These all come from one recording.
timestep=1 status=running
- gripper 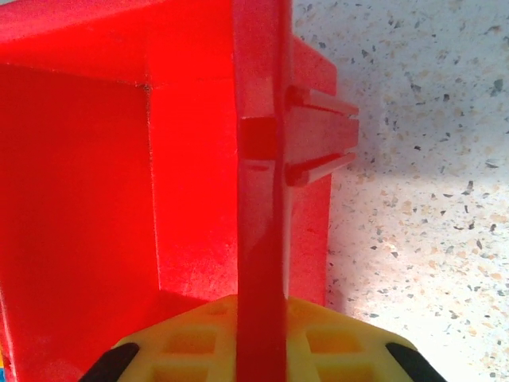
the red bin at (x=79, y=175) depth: 5 in
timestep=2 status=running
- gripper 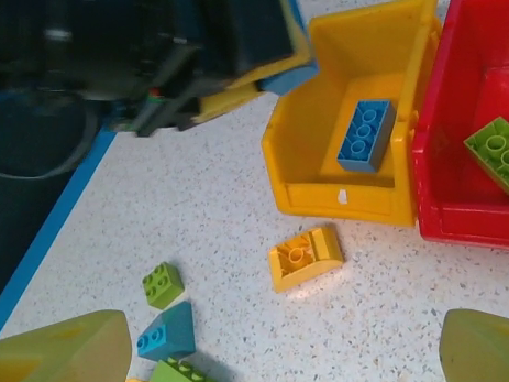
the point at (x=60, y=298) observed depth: 21 in
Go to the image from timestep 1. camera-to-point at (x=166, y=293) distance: 7 in
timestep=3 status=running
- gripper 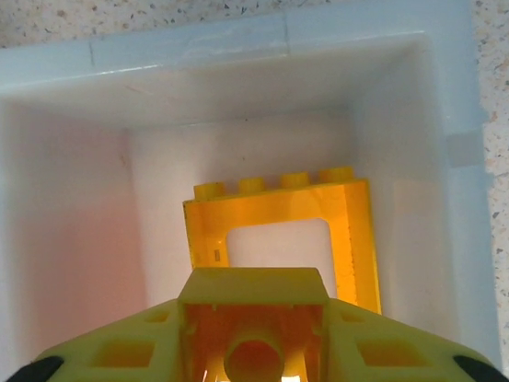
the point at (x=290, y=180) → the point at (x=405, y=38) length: 2 in
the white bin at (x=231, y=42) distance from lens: 3 in
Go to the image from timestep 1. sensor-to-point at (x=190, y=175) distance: 6 in
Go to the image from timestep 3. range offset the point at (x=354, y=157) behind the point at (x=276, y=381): 3 in
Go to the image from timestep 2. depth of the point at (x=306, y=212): 14 in
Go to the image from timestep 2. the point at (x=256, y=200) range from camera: 17 in
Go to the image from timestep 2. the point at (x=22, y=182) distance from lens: 26 in
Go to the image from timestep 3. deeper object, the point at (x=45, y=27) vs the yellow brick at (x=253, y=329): the point at (x=45, y=27)
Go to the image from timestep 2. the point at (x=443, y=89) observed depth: 11 in
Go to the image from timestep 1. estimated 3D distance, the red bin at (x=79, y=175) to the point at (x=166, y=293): 3 in
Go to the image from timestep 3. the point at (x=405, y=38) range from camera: 3 in
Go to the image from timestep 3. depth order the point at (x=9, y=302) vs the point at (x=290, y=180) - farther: the point at (x=290, y=180)
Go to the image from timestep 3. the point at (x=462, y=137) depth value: 3 in
